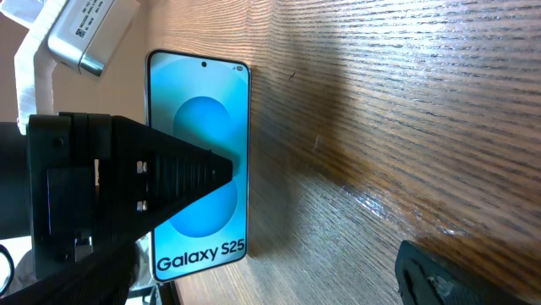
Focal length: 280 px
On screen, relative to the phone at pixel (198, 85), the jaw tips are lower.
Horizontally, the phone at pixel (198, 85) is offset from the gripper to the left.
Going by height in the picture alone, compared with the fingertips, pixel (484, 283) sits lower.
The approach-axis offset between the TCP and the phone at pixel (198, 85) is 9.5 centimetres.
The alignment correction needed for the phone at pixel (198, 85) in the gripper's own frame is 4.3 centimetres to the left and 3.9 centimetres up.
